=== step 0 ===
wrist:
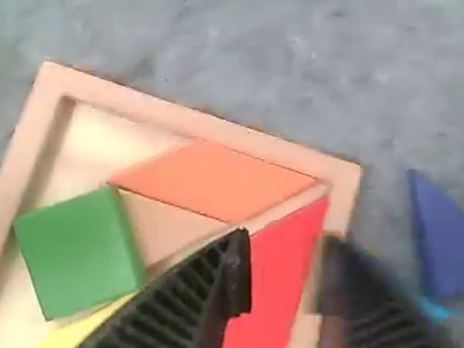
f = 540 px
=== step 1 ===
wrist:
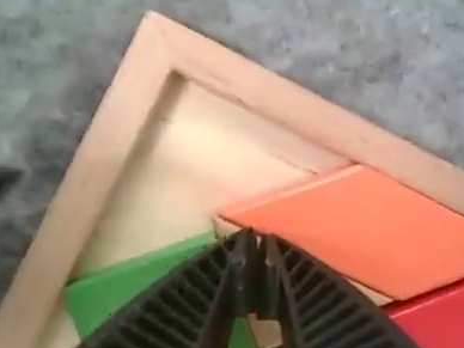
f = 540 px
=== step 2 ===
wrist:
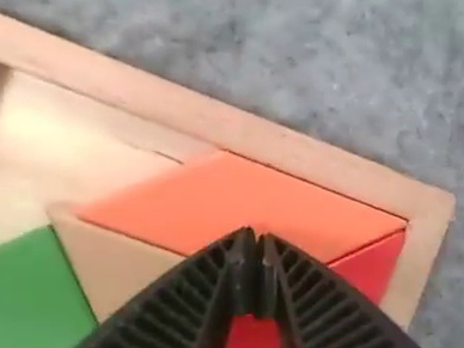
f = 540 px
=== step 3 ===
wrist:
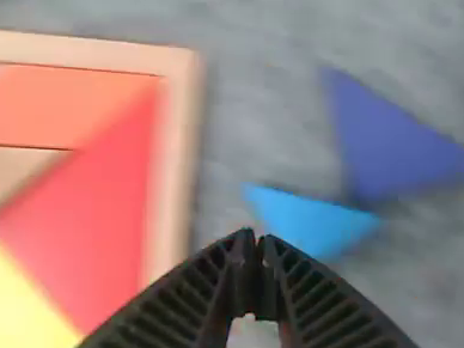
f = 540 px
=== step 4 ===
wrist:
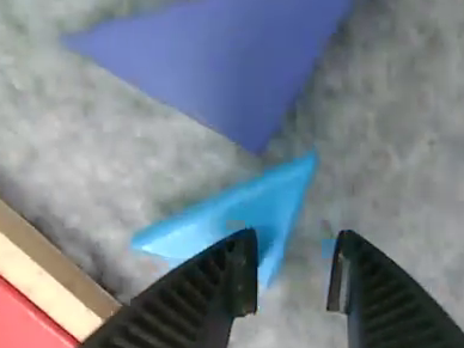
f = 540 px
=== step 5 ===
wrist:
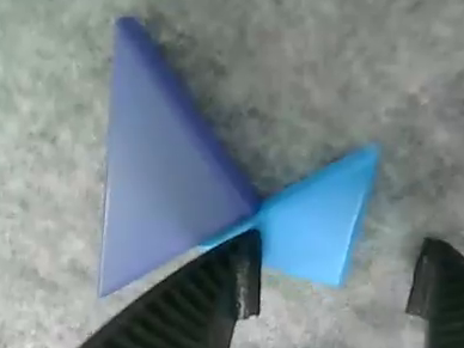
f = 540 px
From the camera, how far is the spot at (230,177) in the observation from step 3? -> 18.8 centimetres
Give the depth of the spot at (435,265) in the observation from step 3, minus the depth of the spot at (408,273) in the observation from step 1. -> 5.8 centimetres
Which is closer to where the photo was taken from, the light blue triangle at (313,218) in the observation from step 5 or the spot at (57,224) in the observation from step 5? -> the light blue triangle at (313,218) in the observation from step 5
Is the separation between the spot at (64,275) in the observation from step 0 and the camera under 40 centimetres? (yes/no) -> yes
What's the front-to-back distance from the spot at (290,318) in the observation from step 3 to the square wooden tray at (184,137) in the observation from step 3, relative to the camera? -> 8.3 centimetres
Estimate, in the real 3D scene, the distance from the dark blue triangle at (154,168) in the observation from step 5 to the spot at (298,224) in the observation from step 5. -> 3.5 centimetres
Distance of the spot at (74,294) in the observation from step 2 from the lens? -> 12.5 centimetres
